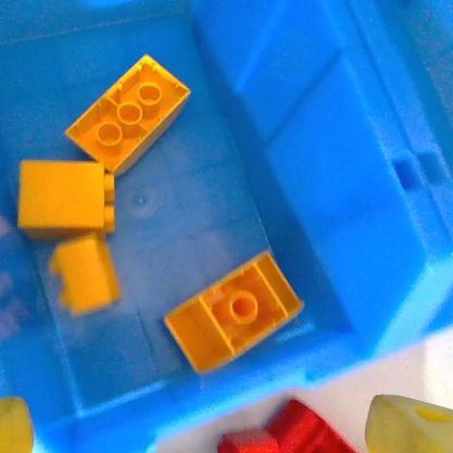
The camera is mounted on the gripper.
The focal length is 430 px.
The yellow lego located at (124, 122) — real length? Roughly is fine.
About 61 millimetres

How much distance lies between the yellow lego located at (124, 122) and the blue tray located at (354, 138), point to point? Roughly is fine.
About 117 millimetres

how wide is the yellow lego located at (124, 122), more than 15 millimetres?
Yes

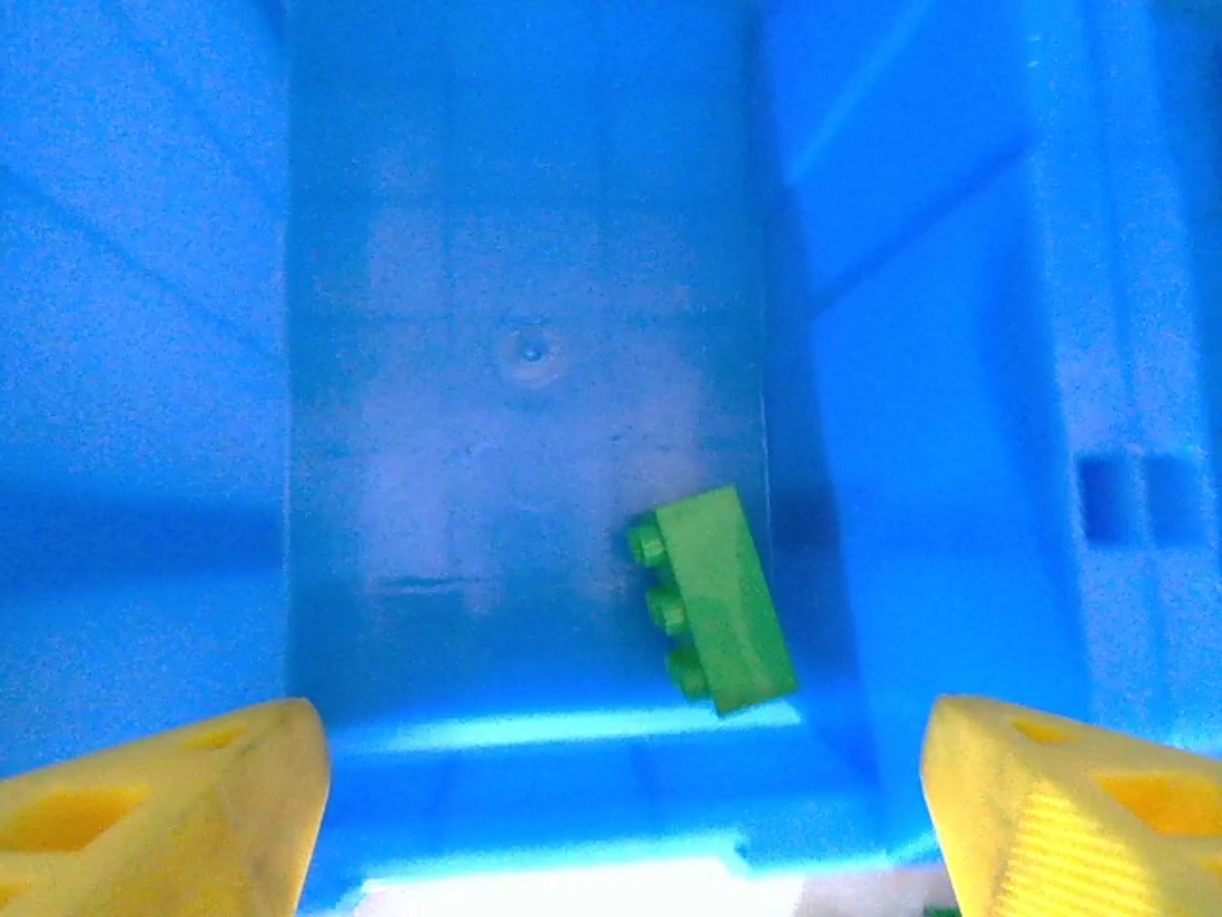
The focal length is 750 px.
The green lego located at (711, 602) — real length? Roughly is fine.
About 47 millimetres

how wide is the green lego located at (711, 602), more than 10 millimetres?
Yes

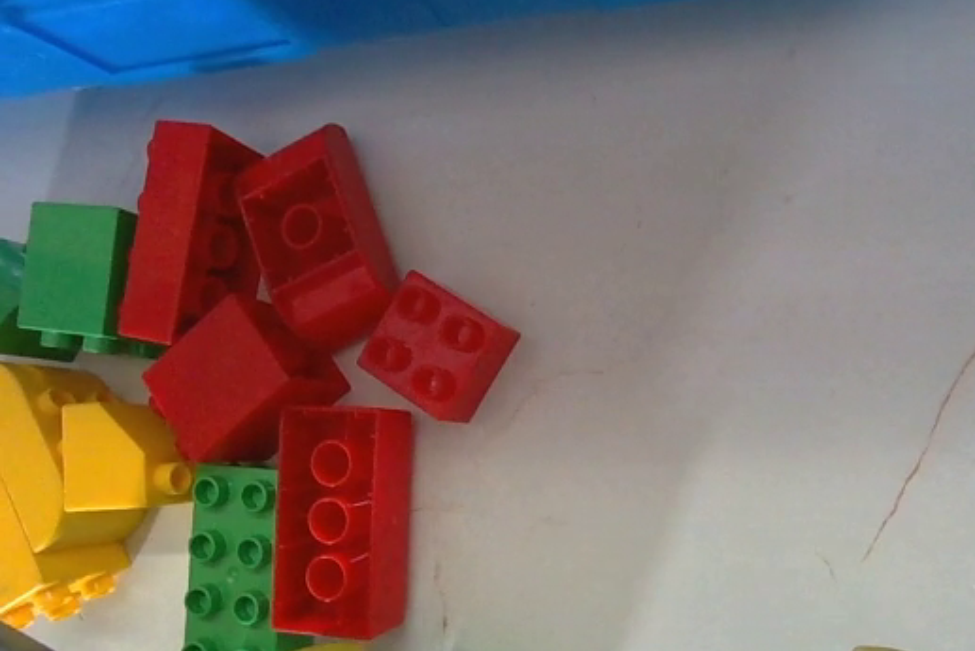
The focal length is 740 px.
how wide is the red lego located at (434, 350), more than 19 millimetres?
Yes

